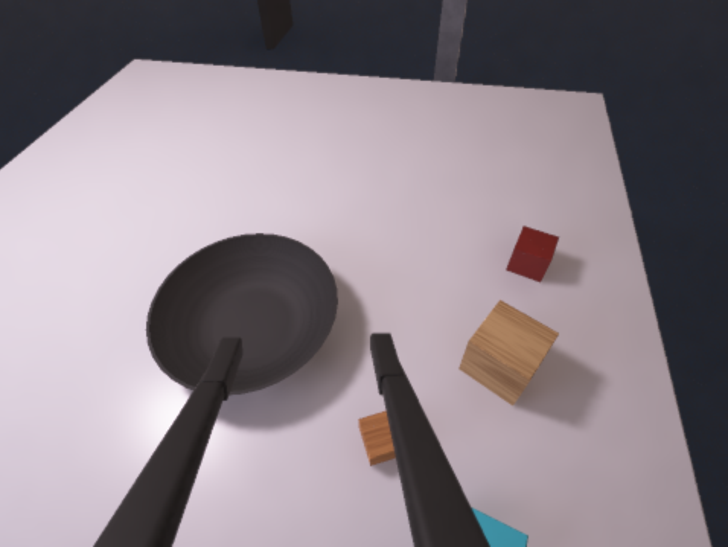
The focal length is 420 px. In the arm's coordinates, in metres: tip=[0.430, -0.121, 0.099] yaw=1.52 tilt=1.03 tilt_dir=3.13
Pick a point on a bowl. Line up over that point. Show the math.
Bowl: at (245, 303)
Going straight down, the gripper lands at: (335, 466)
Error right in the image: about -0.086 m
Error up in the image: about 0.154 m
Image right, in the arm's axes = (cos(yaw), sin(yaw)) = (cos(1.52), sin(1.52)) = (0.051, 0.999)
Image up, in the arm's axes = (-sin(yaw), cos(yaw)) = (-0.999, 0.051)
Move = error right * image right + error up * image up = -0.086 * (0.051, 0.999) + 0.154 * (-0.999, 0.051) = (-0.158, -0.078) m
Target = tip + move = (0.430, -0.121) + (-0.158, -0.078) = (0.272, -0.199) m
Length of the move = sqrt((-0.158)^2 + (-0.078)^2) = 0.176 m
Lined up before moving (within 0.02 m)? 0.176 >= 0.02, so no
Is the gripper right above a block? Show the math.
Block: at (376, 438)
Going straight down, the gripper lands at: (335, 466)
Error right in the image: about 0.032 m
Error up in the image: about 0.014 m
Image right, in the arm's axes = (cos(yaw), sin(yaw)) = (cos(1.52), sin(1.52)) = (0.051, 0.999)
Image up, in the arm's axes = (-sin(yaw), cos(yaw)) = (-0.999, 0.051)
Move = error right * image right + error up * image up = 0.032 * (0.051, 0.999) + 0.014 * (-0.999, 0.051) = (-0.012, 0.033) m
Target = tip + move = (0.430, -0.121) + (-0.012, 0.033) = (0.418, -0.088) m
Length of the move = sqrt((-0.012)^2 + 0.033^2) = 0.035 m
Lined up (within 0.02 m)? 0.035 >= 0.02, so no
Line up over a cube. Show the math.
Cube: at (532, 253)
Going straight down, the gripper lands at: (335, 466)
Error right in the image: about 0.196 m
Error up in the image: about 0.171 m
Image right, in the arm's axes = (cos(yaw), sin(yaw)) = (cos(1.52), sin(1.52)) = (0.051, 0.999)
Image up, in the arm's axes = (-sin(yaw), cos(yaw)) = (-0.999, 0.051)
Move = error right * image right + error up * image up = 0.196 * (0.051, 0.999) + 0.171 * (-0.999, 0.051) = (-0.161, 0.205) m
Target = tip + move = (0.430, -0.121) + (-0.161, 0.205) = (0.269, 0.084) m
Length of the move = sqrt((-0.161)^2 + 0.205^2) = 0.261 m
Lined up before moving (within 0.02 m)? 0.261 >= 0.02, so no
